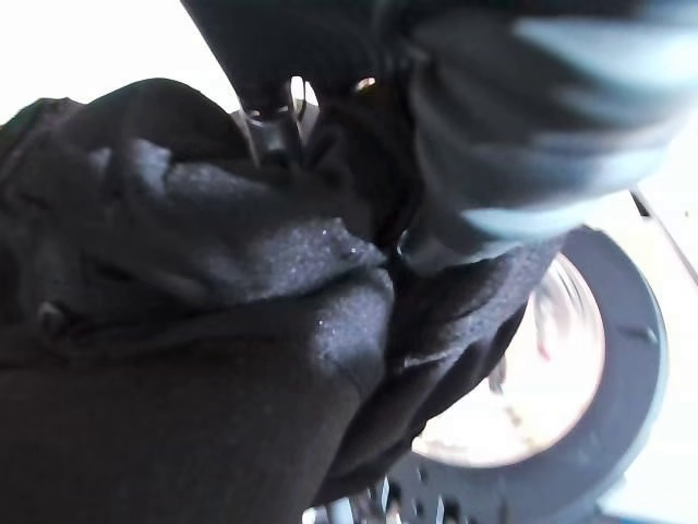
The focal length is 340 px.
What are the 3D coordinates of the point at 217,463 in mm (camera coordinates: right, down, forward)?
(-27, 35, 66)

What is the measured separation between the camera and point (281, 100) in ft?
0.292

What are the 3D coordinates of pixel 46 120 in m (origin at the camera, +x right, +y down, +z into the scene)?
(-0.089, -0.046, 0.098)

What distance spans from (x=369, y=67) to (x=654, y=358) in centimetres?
40.2

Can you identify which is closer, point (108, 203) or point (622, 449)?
point (108, 203)

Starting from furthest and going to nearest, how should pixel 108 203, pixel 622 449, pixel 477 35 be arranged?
1. pixel 622 449
2. pixel 108 203
3. pixel 477 35

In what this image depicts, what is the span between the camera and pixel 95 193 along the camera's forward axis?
8.1cm

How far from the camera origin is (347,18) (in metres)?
0.066

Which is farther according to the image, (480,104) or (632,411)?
(632,411)

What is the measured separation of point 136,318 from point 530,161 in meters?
0.093

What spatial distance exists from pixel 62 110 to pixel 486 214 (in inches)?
4.84

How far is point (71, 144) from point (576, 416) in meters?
0.442

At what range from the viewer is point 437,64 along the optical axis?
0.061 m

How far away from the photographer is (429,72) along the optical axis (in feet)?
0.209

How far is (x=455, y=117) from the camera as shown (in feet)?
0.215

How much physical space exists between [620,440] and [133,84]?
441mm

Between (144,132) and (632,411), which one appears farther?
(632,411)

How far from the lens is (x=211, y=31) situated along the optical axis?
7.2 cm

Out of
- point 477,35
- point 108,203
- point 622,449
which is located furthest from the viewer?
point 622,449

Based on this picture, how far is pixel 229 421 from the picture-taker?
0.070m

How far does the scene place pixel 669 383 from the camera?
34.9 cm

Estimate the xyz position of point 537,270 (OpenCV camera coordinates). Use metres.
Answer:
(0.047, -0.003, 0.090)

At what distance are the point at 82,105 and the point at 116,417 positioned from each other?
0.092 meters
